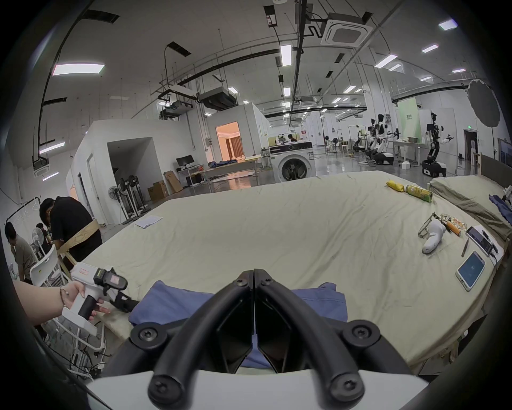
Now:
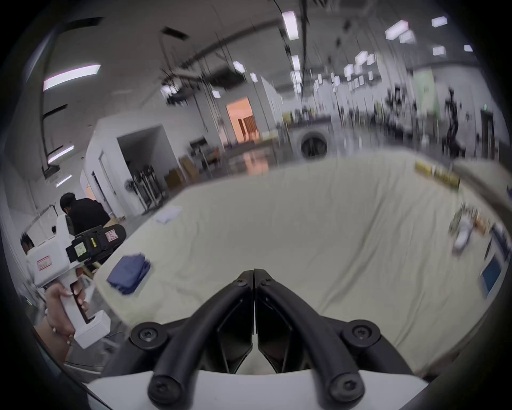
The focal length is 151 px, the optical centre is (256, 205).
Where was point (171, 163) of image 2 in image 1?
[157, 177]
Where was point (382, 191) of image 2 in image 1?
[350, 205]
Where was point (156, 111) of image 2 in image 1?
[149, 123]
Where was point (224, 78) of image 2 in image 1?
[217, 99]
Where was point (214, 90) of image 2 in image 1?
[206, 110]
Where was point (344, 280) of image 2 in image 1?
[304, 278]
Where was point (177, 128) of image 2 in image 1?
[166, 143]
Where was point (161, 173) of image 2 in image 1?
[145, 185]
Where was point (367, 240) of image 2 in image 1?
[329, 245]
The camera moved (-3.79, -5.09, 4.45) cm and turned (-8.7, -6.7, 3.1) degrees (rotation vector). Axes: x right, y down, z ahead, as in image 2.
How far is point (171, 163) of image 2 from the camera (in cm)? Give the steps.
Match in image 1: (157, 177)
Lens distortion: too large to triangulate
Estimated depth ≈ 516.2 cm
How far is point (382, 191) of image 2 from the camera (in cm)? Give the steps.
Match in image 1: (350, 205)
Lens distortion: too large to triangulate
Estimated depth ≈ 45.9 cm
